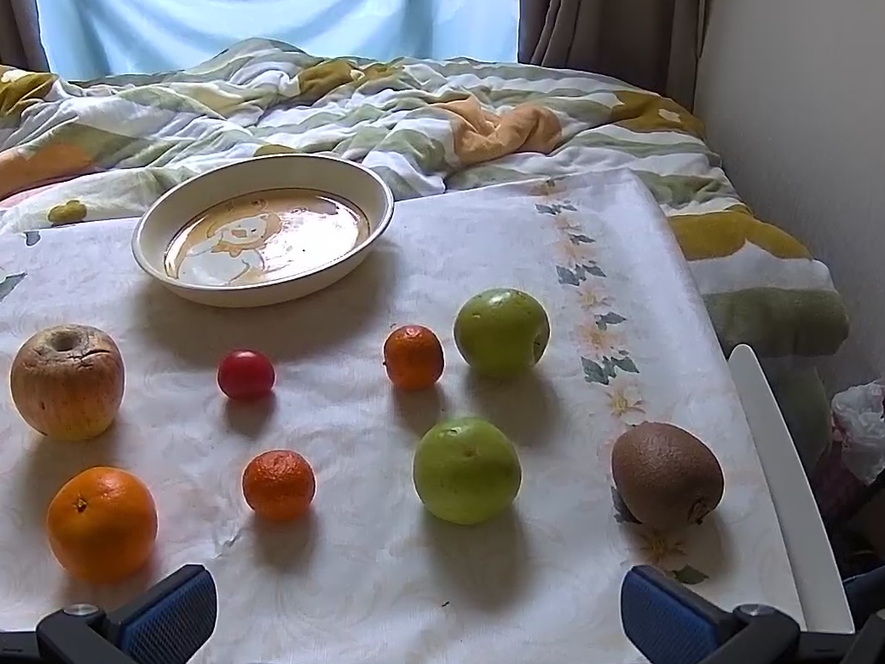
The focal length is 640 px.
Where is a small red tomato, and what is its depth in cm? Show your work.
Position in the image: (245, 375)
Edge pixels: (217, 375), (274, 375)
Size in the image = 274 − 217 = 57 px
True size ≈ 3.3 cm
Depth = focal length × true size / size in the image = 640 × 3.3 / 57 = 37.1 cm
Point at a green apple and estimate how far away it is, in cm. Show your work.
Position in the image: (469, 475)
Edge pixels: (413, 479), (519, 462)
Size in the image = √((519 − 413)² + (479 − 462)²) = 107 px
True size ≈ 4.9 cm
Depth = focal length × true size / size in the image = 640 × 4.9 / 107 = 29.3 cm
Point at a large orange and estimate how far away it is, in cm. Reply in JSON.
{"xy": [104, 517], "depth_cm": 26.1}
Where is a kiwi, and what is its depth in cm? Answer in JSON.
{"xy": [668, 479], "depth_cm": 28.2}
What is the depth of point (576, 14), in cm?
123.3
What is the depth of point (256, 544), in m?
0.298
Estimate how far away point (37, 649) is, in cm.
7.8
